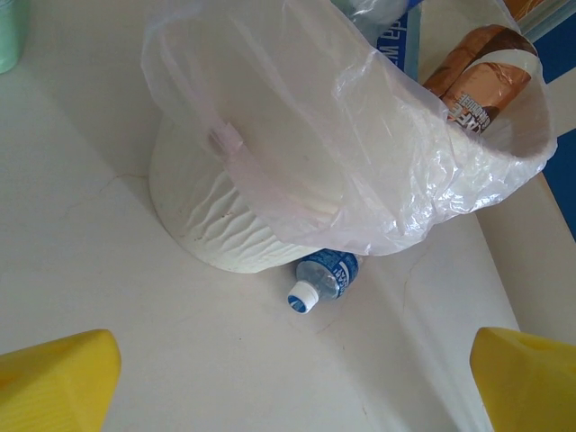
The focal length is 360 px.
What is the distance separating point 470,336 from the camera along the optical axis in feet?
1.914

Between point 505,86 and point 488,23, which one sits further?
point 488,23

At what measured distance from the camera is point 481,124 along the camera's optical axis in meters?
0.256

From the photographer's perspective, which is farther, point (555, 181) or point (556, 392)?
point (555, 181)

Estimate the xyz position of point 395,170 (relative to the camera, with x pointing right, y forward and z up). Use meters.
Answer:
(0.050, 0.165, 0.021)

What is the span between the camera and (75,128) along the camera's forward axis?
371 mm

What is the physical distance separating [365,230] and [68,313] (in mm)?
271

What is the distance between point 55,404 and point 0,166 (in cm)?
34.2

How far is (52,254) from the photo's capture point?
316 mm

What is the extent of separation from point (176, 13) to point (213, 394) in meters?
0.321

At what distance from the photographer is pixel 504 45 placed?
246 mm

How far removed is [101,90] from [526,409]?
1.521ft

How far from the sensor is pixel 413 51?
0.203m

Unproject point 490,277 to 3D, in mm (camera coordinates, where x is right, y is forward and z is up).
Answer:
(393, 686, -121)

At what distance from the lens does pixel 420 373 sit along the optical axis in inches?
19.46

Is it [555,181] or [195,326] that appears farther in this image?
[555,181]

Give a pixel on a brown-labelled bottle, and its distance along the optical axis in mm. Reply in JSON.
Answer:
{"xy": [477, 81], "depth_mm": 249}

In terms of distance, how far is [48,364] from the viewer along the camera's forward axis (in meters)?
0.072
